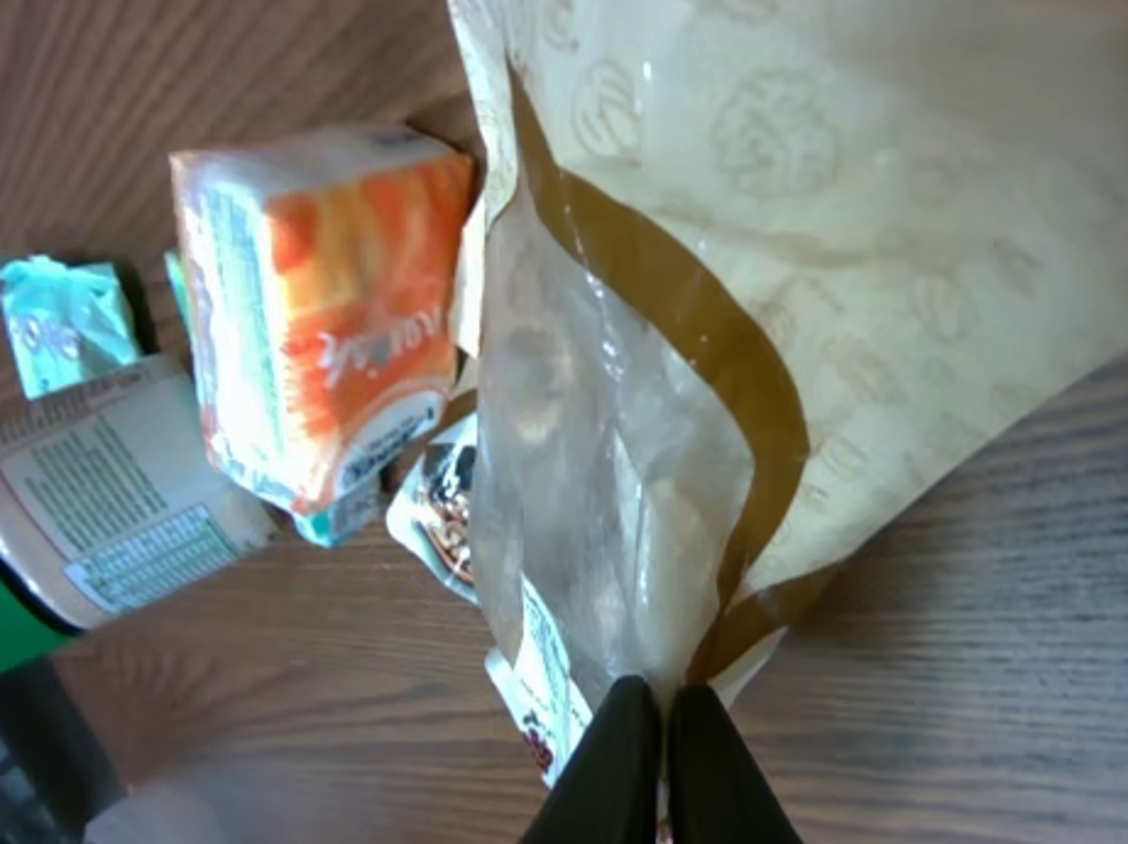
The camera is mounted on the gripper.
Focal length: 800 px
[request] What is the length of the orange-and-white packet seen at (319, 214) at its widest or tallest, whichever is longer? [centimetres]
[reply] I'd say 7.7 cm.
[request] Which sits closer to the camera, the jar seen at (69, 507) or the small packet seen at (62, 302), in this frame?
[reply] I'd say the jar.
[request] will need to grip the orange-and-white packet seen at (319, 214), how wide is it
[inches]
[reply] It's about 2.1 in across.
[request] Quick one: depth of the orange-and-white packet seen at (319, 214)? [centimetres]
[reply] The depth is 15.0 cm.
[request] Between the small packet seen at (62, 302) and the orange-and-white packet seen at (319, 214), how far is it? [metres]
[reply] The distance is about 0.191 m.
